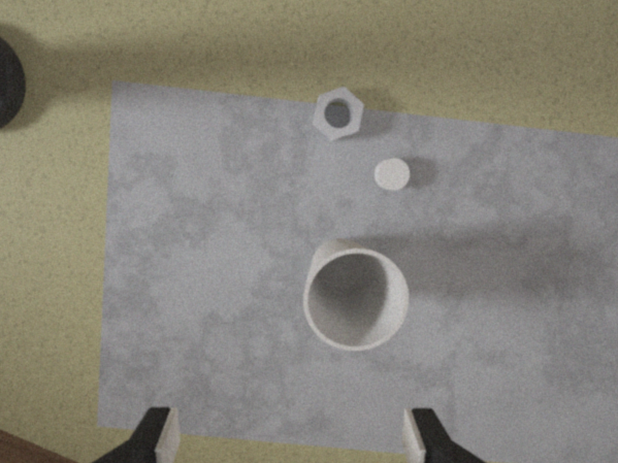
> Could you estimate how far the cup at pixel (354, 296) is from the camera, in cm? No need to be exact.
Somewhere near 39 cm.
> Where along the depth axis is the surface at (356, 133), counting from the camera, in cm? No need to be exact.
Close to 40 cm.
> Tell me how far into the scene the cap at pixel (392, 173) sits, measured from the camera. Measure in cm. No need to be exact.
Maybe 39 cm.
